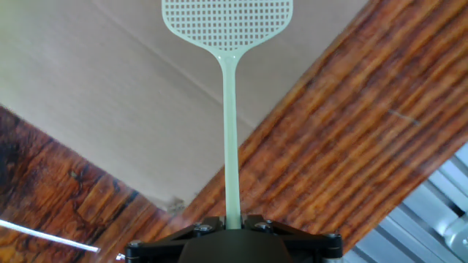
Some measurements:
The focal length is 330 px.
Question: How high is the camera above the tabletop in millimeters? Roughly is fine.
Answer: 332

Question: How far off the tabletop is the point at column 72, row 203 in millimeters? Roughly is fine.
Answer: 0

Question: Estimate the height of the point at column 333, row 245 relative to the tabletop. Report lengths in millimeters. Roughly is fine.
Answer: 231

